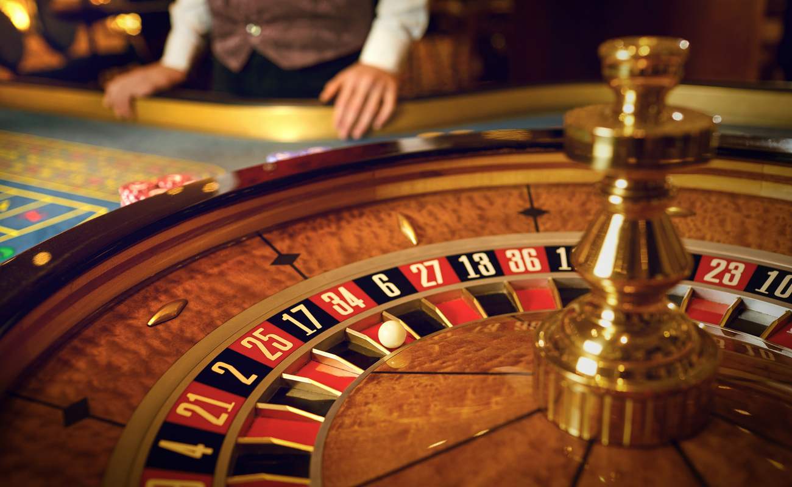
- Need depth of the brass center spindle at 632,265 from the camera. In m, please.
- 0.629 m
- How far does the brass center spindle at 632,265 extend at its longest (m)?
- 0.240 m
